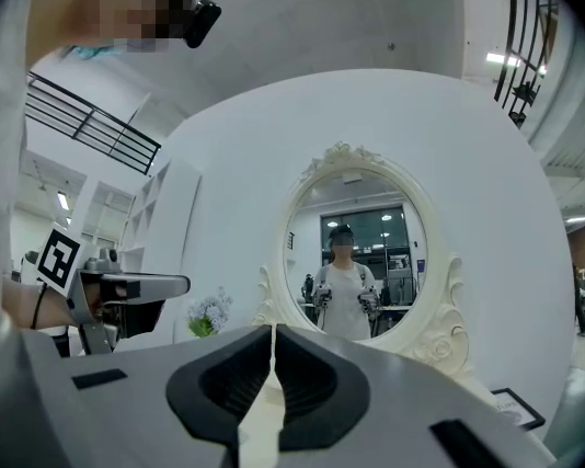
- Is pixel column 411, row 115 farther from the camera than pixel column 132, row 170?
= nope
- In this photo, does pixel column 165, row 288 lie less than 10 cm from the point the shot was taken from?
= nope
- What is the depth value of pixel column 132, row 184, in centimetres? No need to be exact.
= 200
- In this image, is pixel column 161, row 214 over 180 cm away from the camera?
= nope
